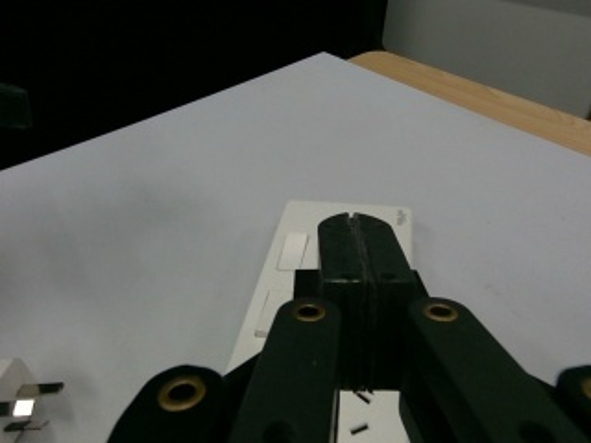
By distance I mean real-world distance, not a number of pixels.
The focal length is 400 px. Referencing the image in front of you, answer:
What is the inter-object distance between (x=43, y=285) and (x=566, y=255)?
1.137ft

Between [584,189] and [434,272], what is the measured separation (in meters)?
0.147

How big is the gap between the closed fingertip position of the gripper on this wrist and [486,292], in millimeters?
161

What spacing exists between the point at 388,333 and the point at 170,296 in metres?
0.208

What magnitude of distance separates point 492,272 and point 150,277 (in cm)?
22.2

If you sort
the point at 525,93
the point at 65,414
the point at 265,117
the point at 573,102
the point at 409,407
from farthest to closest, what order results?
the point at 525,93 → the point at 573,102 → the point at 265,117 → the point at 65,414 → the point at 409,407

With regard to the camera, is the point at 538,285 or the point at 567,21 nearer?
the point at 538,285

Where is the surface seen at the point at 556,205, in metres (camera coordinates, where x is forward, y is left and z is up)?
(0.280, -0.189, 0.011)

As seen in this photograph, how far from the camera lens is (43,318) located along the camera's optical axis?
260mm

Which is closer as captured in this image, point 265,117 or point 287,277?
point 287,277

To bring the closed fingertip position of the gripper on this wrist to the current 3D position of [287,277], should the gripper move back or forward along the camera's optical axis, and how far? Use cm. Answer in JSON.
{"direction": "forward", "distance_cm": 11.8}

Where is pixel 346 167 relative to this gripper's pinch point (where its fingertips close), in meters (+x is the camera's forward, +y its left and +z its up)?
(0.231, -0.029, 0.053)

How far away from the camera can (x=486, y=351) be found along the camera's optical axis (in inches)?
2.38

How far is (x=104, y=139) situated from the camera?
0.423 m

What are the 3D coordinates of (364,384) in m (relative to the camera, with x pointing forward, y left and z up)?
(0.082, -0.014, -0.034)

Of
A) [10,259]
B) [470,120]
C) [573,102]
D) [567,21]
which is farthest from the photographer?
[573,102]

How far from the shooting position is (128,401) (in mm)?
212

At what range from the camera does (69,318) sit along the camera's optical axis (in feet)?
0.845

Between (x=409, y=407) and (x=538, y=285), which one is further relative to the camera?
(x=538, y=285)

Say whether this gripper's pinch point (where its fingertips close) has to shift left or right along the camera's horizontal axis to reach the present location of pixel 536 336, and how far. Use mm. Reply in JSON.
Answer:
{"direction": "right", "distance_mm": 115}

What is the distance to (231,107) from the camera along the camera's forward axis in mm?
446

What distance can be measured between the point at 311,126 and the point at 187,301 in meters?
0.220

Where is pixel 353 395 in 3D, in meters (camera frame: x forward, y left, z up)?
(0.176, -0.026, -0.077)

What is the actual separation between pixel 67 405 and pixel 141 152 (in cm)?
24.7

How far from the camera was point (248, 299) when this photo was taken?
251 millimetres

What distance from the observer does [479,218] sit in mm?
280

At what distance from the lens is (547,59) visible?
3.969 feet
